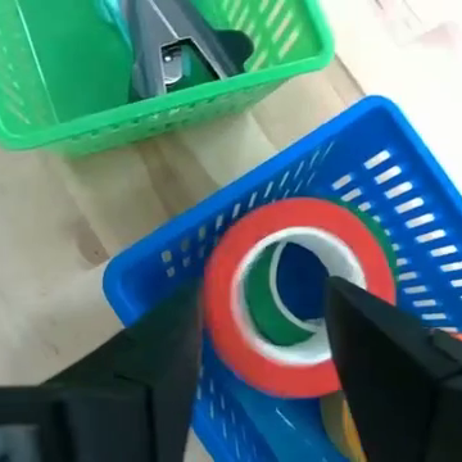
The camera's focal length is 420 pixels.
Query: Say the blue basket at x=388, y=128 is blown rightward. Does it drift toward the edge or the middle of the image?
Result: The edge
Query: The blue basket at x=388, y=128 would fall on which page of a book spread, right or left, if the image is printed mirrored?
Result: Left
